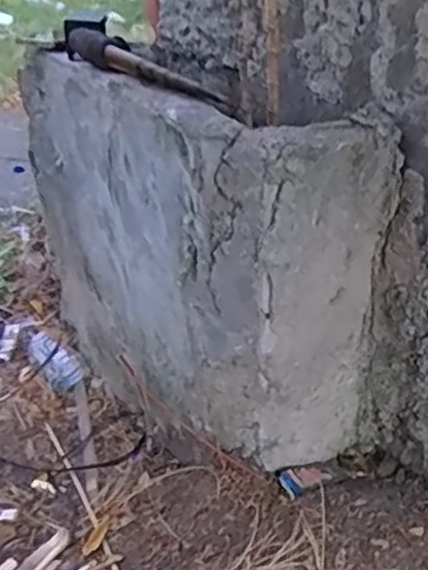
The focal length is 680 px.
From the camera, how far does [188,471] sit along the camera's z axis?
1.113 meters

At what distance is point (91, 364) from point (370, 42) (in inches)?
33.48

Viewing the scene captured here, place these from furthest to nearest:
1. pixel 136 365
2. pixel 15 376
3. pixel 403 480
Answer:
pixel 15 376 > pixel 136 365 > pixel 403 480

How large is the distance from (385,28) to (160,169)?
0.353m

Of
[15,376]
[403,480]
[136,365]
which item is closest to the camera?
[403,480]

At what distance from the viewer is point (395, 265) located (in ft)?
3.186

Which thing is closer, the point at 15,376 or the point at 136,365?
the point at 136,365

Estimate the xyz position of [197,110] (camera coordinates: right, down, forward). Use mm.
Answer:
(-14, -217, 912)

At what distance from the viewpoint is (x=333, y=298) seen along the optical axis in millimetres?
976

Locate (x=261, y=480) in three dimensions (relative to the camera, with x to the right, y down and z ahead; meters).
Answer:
(0.074, 0.308, 1.037)

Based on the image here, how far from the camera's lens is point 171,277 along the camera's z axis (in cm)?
99.6

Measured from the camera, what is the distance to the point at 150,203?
1.016 meters

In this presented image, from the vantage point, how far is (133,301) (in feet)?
3.913

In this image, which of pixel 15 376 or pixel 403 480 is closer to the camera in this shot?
pixel 403 480

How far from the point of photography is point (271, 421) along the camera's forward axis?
3.315ft

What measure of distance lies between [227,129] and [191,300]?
237mm

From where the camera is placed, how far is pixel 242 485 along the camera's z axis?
1.035 m

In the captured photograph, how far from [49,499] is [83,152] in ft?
1.881

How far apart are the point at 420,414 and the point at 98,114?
66.4 cm

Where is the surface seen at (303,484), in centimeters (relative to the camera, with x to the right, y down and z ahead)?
(13.9, 31.5, 103.1)

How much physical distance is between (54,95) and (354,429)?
0.750 m

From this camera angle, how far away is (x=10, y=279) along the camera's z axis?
5.491 ft
